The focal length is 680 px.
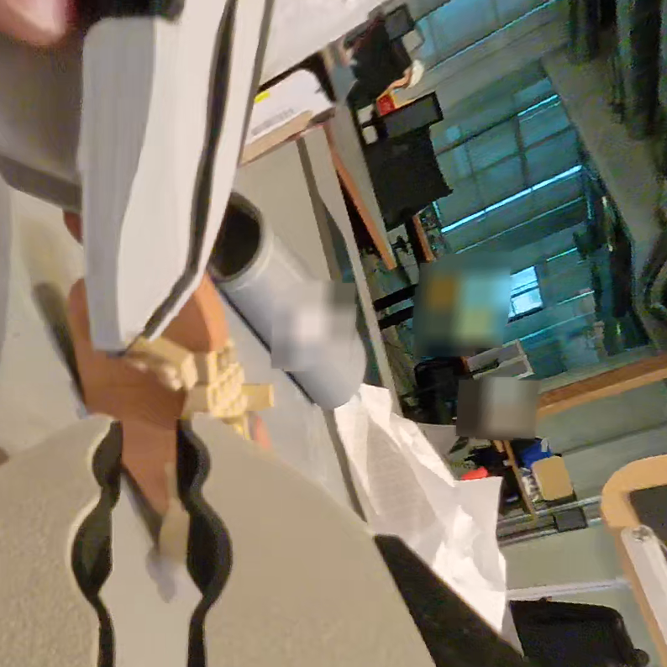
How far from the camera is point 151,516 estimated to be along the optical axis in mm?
203

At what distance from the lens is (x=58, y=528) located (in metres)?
0.09

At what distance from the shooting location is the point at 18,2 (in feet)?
0.35

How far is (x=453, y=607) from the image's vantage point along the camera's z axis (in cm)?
8.6

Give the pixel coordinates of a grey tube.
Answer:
(287, 311)

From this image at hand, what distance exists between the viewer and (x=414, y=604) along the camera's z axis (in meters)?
0.09

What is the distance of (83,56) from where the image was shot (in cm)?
11.3

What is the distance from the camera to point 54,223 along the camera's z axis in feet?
0.72

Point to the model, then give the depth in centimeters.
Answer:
[217, 389], 18.5 centimeters

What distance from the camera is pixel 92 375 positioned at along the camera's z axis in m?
0.19
